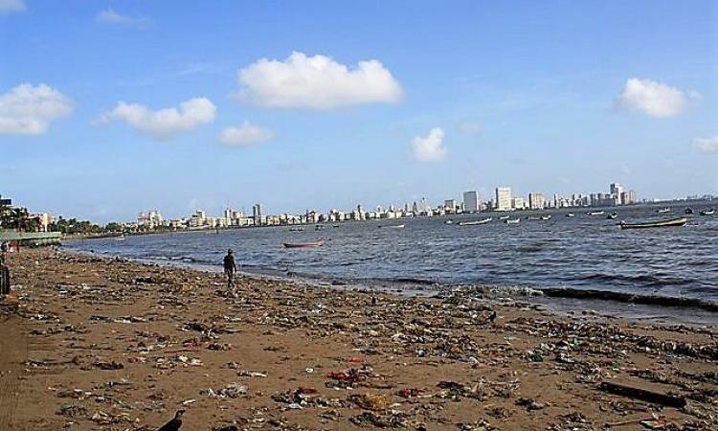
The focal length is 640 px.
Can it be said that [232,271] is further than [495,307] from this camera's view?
Yes

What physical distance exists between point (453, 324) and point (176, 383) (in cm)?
926

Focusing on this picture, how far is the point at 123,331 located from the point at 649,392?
36.2ft

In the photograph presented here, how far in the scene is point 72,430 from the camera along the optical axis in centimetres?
722

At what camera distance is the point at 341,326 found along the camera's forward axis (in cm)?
1630

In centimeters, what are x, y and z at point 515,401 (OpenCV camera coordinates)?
(220, 262, 898)

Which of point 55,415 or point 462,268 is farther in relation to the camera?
point 462,268

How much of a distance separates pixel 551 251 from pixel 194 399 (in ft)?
146

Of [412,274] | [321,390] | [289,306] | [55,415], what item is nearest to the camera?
[55,415]

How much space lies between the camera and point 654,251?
44.0 m

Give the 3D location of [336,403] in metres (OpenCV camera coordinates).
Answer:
(-0.30, 2.54, 8.61)

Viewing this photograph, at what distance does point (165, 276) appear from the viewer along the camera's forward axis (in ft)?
116

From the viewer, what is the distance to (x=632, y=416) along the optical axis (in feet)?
27.1

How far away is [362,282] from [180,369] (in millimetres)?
24079

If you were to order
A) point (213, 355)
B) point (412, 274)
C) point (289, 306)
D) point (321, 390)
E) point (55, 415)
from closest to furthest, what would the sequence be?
point (55, 415) < point (321, 390) < point (213, 355) < point (289, 306) < point (412, 274)

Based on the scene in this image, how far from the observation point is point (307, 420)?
786 centimetres

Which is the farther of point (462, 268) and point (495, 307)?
point (462, 268)

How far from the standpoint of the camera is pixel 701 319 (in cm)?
1889

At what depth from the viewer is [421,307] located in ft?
69.7

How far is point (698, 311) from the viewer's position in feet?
67.0

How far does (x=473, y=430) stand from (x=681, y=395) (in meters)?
3.88

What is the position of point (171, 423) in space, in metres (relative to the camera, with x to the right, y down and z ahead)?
(-1.95, 2.17, 6.64)

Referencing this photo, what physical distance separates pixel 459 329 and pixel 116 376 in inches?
350
